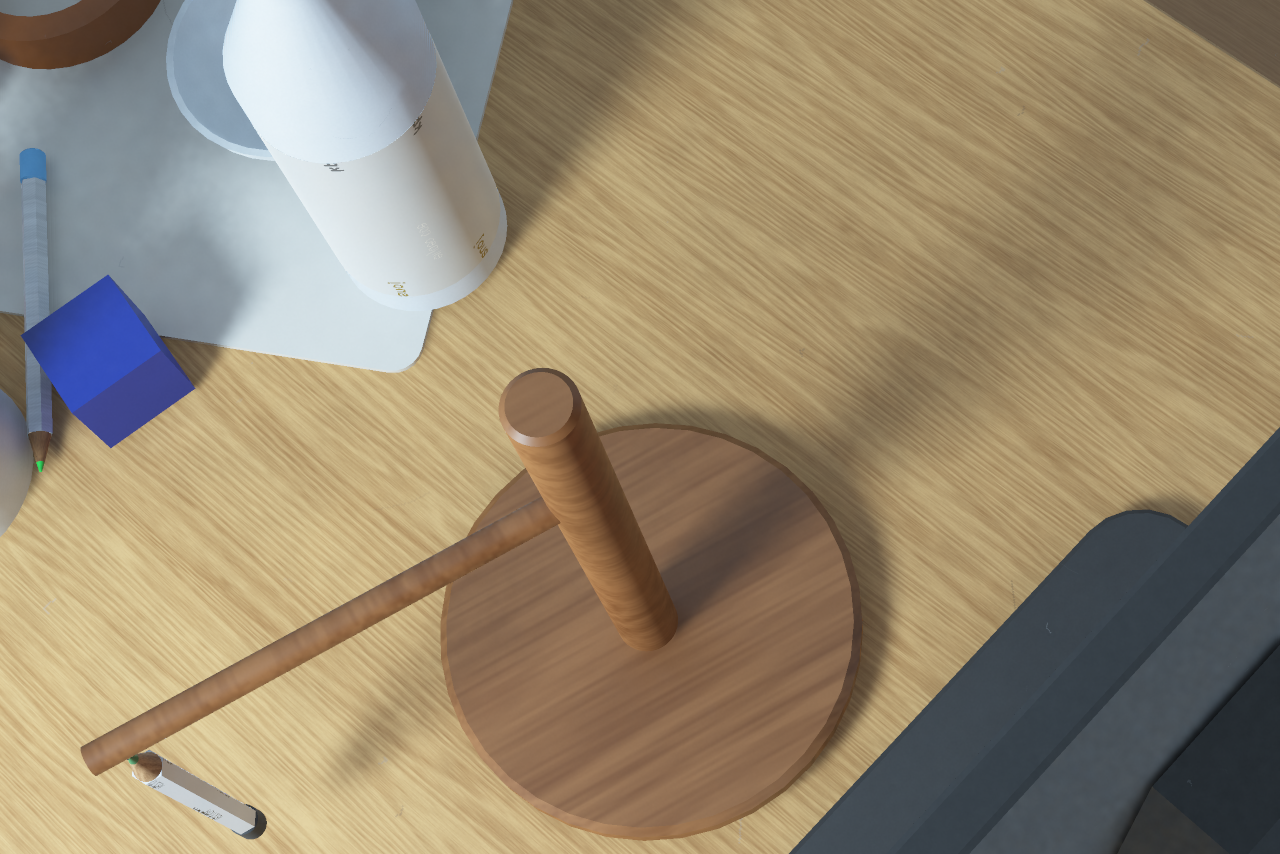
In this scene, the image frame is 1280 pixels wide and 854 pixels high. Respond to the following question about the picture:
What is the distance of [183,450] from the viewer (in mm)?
851

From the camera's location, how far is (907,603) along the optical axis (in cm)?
79.1

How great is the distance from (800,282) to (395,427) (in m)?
0.170

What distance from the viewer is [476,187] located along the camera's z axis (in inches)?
31.86

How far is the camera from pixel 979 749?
29.90 inches

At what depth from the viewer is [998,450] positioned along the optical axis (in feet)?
2.647

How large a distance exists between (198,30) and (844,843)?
425 millimetres

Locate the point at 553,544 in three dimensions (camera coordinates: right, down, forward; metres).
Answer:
(-0.033, 0.044, 0.803)

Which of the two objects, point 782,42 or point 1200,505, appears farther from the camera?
point 782,42

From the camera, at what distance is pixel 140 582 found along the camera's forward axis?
0.834 meters

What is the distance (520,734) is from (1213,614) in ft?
1.590

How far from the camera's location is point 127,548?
2.756ft

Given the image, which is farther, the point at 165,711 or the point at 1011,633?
the point at 1011,633

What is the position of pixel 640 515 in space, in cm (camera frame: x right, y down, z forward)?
(0.0, 3.3, 80.2)

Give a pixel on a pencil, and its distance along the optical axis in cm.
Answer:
[197, 794], 69.1 cm

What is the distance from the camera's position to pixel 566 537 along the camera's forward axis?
661mm

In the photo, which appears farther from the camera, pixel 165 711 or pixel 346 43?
pixel 346 43

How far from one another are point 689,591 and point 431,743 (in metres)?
0.113
